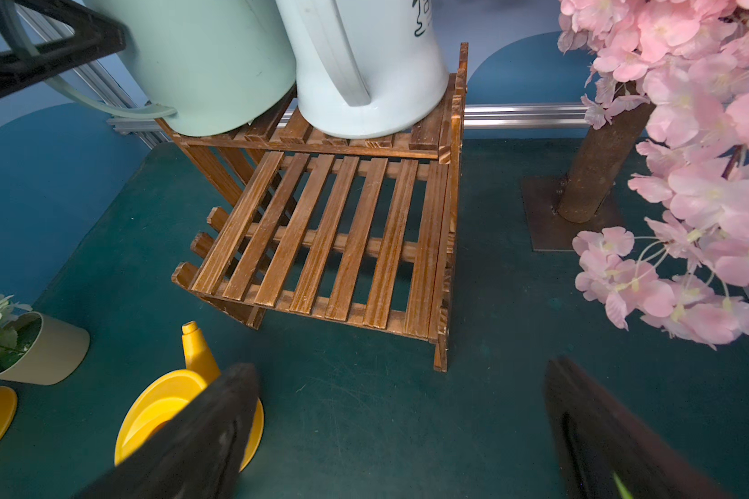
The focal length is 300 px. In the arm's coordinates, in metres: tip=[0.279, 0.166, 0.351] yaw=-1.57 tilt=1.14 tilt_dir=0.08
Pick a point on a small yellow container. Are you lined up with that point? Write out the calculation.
Small yellow container: at (173, 391)
Spot straight below the gripper: (434, 451)
Gap right in the image ≈ -0.268 m
Gap up in the image ≈ 0.041 m
Image right, in the arm's axes = (cos(yaw), sin(yaw)) = (cos(-1.57), sin(-1.57)) = (0.001, -1.000)
Image up, in the arm's axes = (-sin(yaw), cos(yaw)) = (1.000, 0.001)
Move = gap right × image right + gap up × image up = -0.268 × (0.001, -1.000) + 0.041 × (1.000, 0.001) = (0.041, 0.268) m
Goal = tip + move = (0.279, 0.166) + (0.041, 0.268) = (0.320, 0.434) m
Distance to move = √(0.041² + 0.268²) = 0.271 m
Lined up (within 0.02 m)? 0.271 ≥ 0.02, so no
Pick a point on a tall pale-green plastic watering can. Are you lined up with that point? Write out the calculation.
Tall pale-green plastic watering can: at (209, 60)
Spot straight below the gripper: (434, 451)
Gap right in the image ≈ -0.141 m
Gap up in the image ≈ 0.209 m
Image right, in the arm's axes = (cos(yaw), sin(yaw)) = (cos(-1.57), sin(-1.57)) = (0.001, -1.000)
Image up, in the arm's axes = (-sin(yaw), cos(yaw)) = (1.000, 0.001)
Move = gap right × image right + gap up × image up = -0.141 × (0.001, -1.000) + 0.209 × (1.000, 0.001) = (0.209, 0.141) m
Goal = tip + move = (0.279, 0.166) + (0.209, 0.141) = (0.488, 0.307) m
Distance to move = √(0.209² + 0.141²) = 0.252 m
Lined up (within 0.02 m)? 0.252 ≥ 0.02, so no
